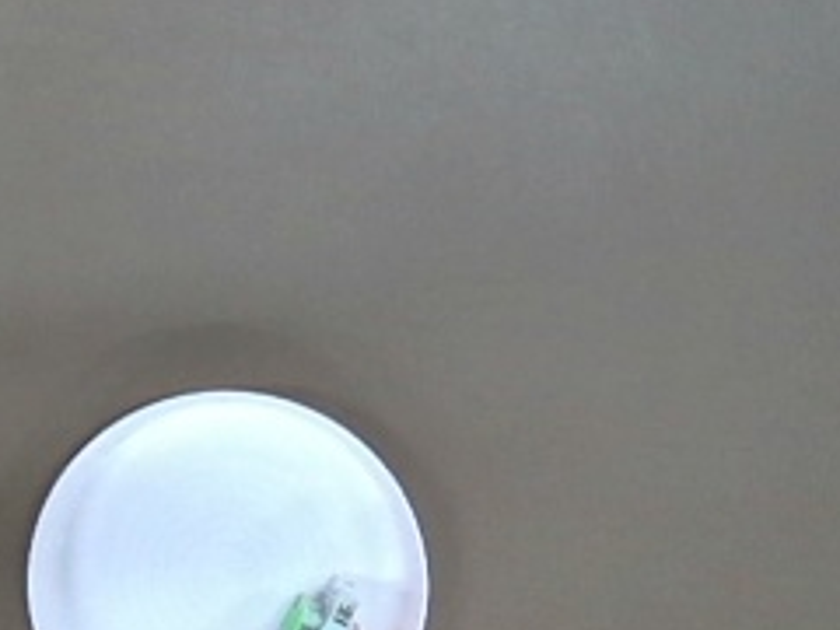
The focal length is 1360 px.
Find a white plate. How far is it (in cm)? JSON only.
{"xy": [215, 505], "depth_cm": 63.2}
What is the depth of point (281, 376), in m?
0.629
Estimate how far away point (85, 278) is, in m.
0.626
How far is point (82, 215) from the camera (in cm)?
62.3
